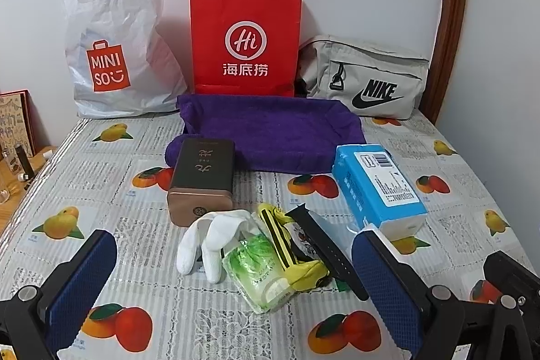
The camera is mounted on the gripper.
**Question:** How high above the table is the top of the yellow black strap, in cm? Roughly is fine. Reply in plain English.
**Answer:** Measured up from the table, the highest point of the yellow black strap is at 6 centimeters.

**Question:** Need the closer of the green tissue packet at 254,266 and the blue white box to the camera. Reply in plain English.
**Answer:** Comparing the green tissue packet at 254,266 and the blue white box, the smaller distance from the camera belongs to the green tissue packet.

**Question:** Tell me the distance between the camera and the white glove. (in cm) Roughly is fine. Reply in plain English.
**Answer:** As far as I can tell, the white glove is 30 centimeters from the camera.

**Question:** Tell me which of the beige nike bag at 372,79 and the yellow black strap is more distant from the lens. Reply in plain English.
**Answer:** Out of the beige nike bag at 372,79 and the yellow black strap, the one further from the camera is the beige nike bag.

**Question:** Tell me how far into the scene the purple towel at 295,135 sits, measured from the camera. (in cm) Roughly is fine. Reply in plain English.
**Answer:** The scene depth at the purple towel at 295,135 is 55 centimeters.

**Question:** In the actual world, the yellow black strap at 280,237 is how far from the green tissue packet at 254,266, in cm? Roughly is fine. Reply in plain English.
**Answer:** Between the yellow black strap at 280,237 and the green tissue packet at 254,266, the distance is 4 centimeters.

